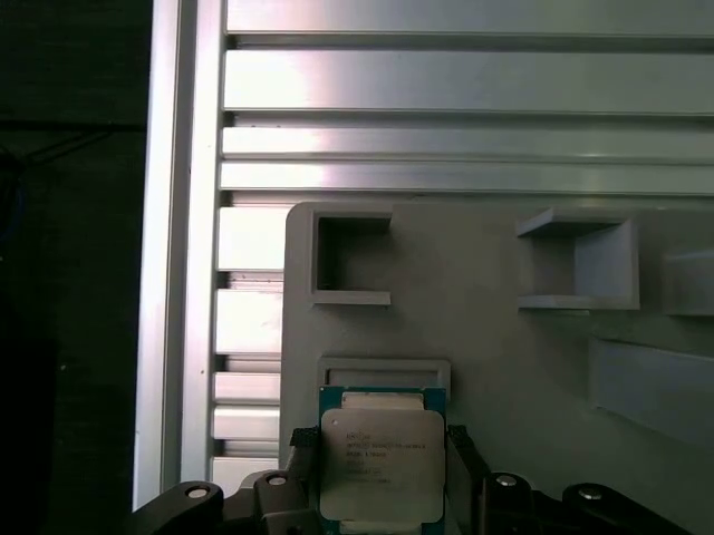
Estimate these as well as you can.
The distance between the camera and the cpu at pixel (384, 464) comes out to 149 mm.
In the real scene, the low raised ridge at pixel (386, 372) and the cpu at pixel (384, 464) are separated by 45 mm, point to point.
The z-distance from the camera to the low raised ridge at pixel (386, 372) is 189 mm.
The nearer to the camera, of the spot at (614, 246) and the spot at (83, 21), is the spot at (614, 246).
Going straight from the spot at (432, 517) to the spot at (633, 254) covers 120 mm.
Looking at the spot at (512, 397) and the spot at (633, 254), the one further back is the spot at (512, 397).
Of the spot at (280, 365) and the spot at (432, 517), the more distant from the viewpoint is the spot at (280, 365).
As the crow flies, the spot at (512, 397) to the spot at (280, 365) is 109 mm.
